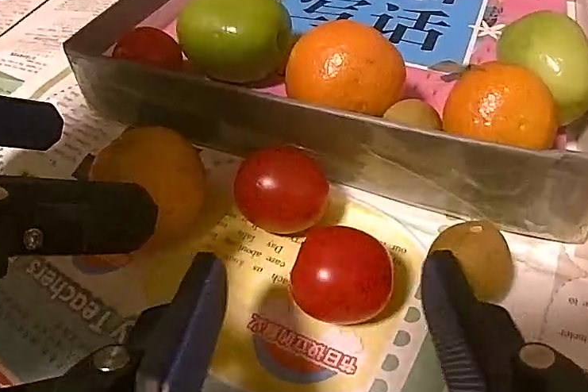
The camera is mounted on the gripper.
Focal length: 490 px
For a robot that picked up the small red fruit at pixel [148, 45], which way would it carry it to reach the yellow-green fruit at pixel [479, 246], left or right in the frame? Right.
To end up at the red tomato at pixel [342, 270], should the yellow-green fruit at pixel [479, 246] be nudged left or right? Left.
With respect to the grey tray at pixel [528, 192], is the small red fruit at pixel [148, 45] on the right or the left as seen in the photo? Left.
